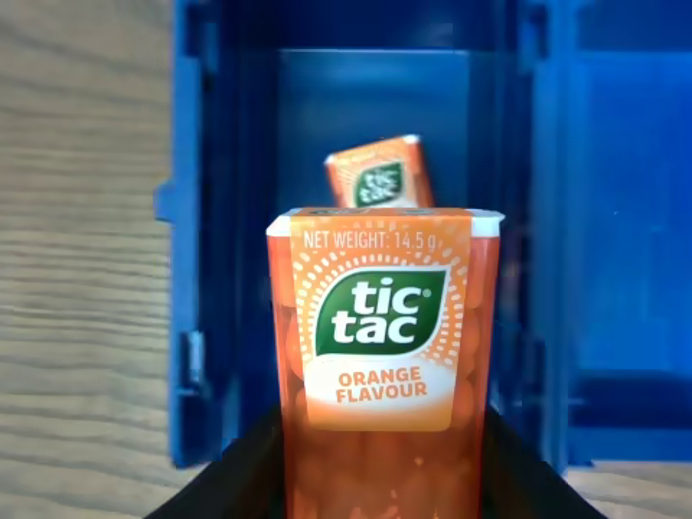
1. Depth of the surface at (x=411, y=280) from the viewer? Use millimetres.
72
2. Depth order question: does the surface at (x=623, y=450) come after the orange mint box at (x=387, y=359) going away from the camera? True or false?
true
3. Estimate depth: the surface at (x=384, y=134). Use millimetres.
200
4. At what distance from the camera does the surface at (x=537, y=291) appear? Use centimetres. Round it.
11
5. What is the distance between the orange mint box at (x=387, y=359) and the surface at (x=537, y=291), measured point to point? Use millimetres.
57
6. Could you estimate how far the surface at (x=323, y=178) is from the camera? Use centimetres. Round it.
20
